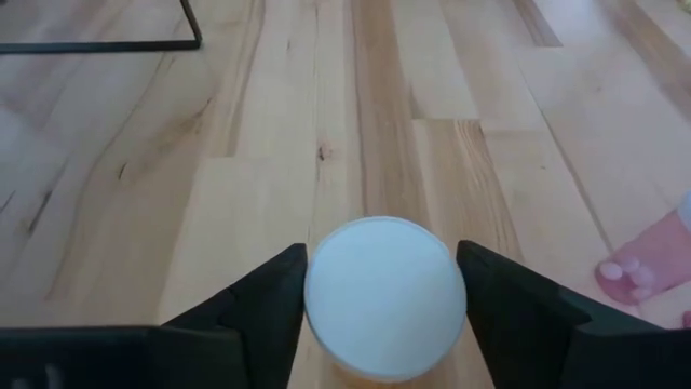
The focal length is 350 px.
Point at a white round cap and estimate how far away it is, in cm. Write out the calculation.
Pixel: (384, 286)
Edge pixels: (317, 339), (450, 258)
Span in pixels = √((450 - 317)² + (339 - 258)²) = 156 px
Actual span ≈ 4.3 cm
Depth = focal length · actual span / span in pixels = 350 · 4.3 / 156 = 9.6 cm
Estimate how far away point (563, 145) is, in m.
0.214
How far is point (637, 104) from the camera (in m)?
0.235
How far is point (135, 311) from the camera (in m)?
0.158
